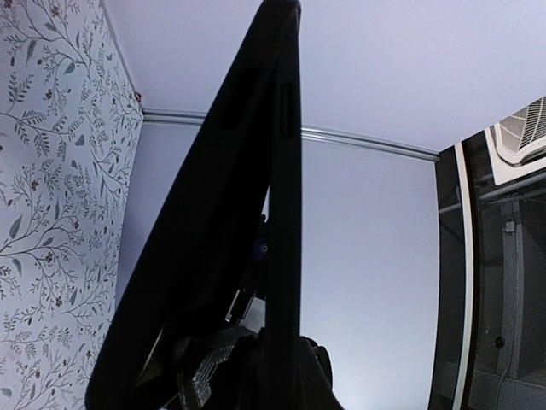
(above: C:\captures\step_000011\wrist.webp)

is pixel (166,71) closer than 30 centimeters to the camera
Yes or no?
no
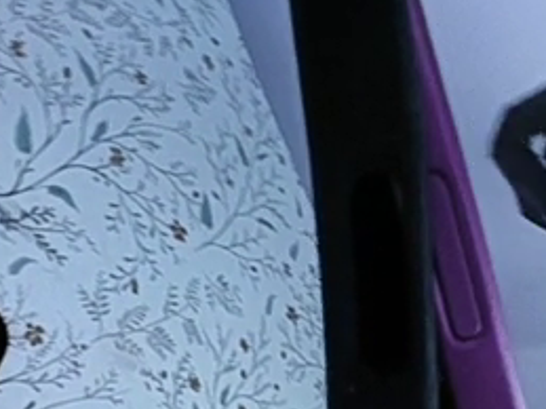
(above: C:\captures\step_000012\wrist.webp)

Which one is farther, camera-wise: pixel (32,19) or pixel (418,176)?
pixel (32,19)
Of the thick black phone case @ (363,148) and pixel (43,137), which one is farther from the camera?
pixel (43,137)
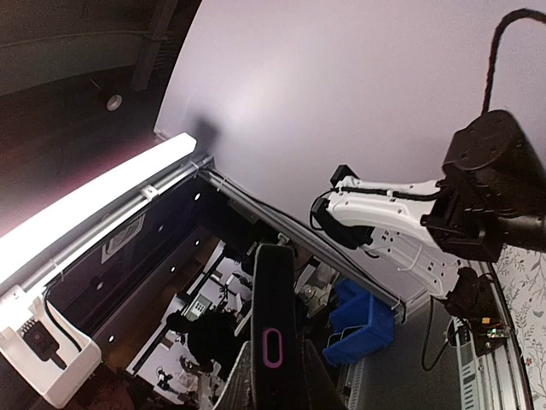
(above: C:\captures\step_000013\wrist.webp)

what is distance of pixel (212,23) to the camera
~59.8 centimeters
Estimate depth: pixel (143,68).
~231.8 centimeters
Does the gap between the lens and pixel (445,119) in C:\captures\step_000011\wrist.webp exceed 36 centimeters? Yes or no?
yes
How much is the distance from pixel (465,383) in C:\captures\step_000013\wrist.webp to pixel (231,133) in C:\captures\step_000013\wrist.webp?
~78.0 centimeters
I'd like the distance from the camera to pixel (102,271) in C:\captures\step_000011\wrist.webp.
~50.5 centimeters
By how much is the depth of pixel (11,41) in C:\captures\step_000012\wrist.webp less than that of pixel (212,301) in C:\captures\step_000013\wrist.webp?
309.8 centimeters
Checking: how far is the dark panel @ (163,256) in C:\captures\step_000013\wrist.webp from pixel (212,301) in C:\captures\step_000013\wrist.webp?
~195.1 centimeters
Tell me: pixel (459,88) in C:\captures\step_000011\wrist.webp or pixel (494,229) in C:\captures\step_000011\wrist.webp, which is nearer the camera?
pixel (459,88) in C:\captures\step_000011\wrist.webp
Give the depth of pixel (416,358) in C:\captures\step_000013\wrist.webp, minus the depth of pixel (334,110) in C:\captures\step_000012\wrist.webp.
51.9 centimeters
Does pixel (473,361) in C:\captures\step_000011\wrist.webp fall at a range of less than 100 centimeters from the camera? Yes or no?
no
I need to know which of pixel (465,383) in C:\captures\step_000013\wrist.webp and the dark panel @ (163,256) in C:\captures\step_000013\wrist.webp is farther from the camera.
the dark panel @ (163,256) in C:\captures\step_000013\wrist.webp
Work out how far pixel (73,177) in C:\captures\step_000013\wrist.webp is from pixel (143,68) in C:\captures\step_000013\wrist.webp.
~132.7 centimeters
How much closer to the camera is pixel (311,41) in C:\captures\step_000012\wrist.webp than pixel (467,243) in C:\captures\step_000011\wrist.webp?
183.6 centimeters
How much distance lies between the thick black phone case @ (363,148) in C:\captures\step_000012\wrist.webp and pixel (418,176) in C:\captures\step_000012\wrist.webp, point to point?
~0.6 centimeters
